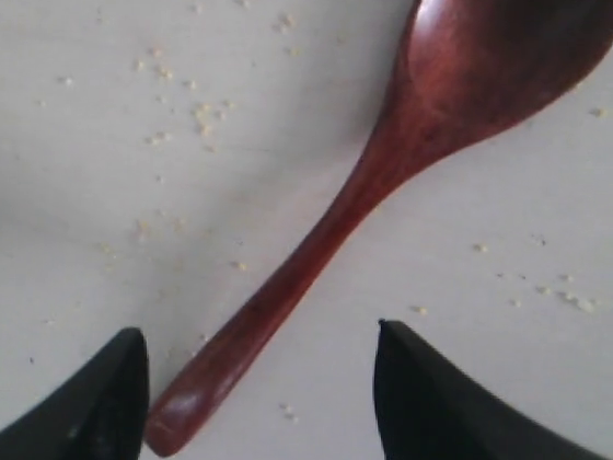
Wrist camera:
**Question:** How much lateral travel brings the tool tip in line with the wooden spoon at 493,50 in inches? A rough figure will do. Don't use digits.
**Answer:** Two inches right.

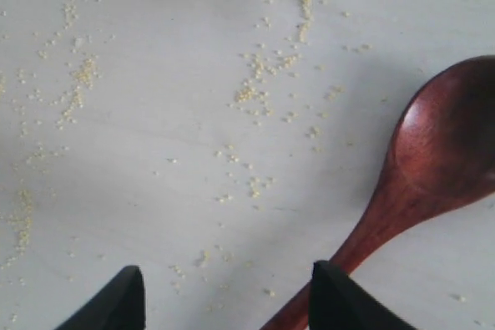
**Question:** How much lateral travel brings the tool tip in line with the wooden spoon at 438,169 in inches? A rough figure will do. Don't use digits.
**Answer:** Three inches right.

